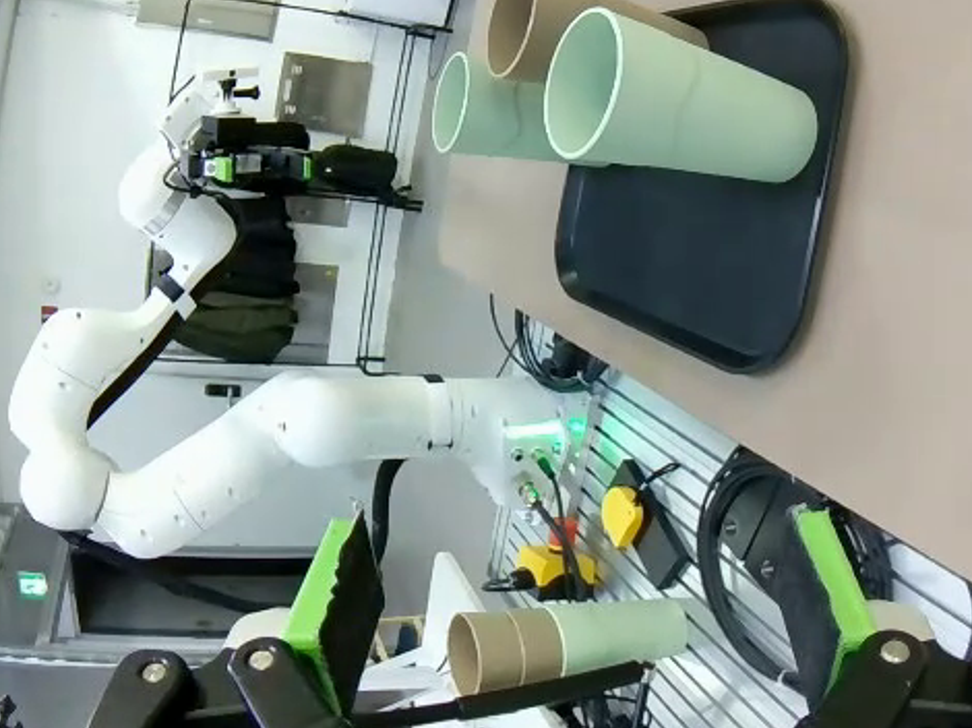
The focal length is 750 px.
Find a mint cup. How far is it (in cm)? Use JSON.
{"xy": [640, 96], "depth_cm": 37.8}
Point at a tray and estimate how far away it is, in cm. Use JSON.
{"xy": [700, 261], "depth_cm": 55.6}
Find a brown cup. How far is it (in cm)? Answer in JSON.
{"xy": [482, 638], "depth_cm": 65.6}
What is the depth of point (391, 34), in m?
3.988
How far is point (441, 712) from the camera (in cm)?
59.4
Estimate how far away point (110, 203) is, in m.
3.599
